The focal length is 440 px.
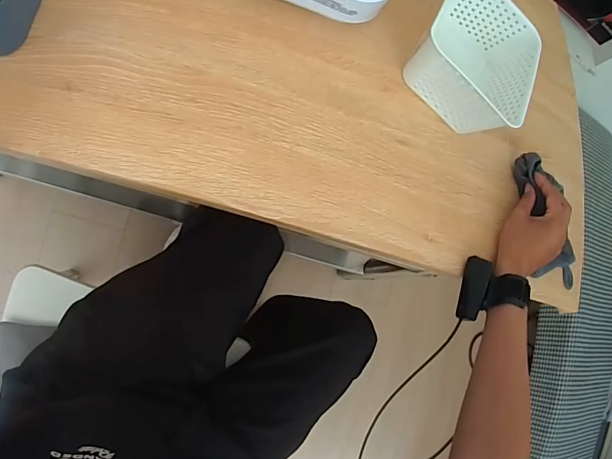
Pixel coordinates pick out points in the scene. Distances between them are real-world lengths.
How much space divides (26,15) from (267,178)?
0.296 m

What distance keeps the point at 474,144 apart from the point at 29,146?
1.754ft

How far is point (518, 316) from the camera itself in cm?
45.4

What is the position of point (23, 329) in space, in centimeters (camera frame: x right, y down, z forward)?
(-43.0, 16.4, 56.9)

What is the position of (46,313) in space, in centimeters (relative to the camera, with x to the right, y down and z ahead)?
(-39.0, 13.4, 57.9)

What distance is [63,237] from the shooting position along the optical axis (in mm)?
990

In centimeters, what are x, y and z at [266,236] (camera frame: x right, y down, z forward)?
(-7.1, 1.3, 78.8)

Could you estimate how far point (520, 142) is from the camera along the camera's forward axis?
23.94 inches

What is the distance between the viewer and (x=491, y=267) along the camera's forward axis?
49.3 cm

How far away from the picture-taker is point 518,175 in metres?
0.554

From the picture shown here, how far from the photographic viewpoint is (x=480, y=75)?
21.53 inches

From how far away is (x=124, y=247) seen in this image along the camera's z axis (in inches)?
43.01

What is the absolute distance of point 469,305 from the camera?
0.487m

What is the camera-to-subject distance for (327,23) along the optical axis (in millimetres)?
489
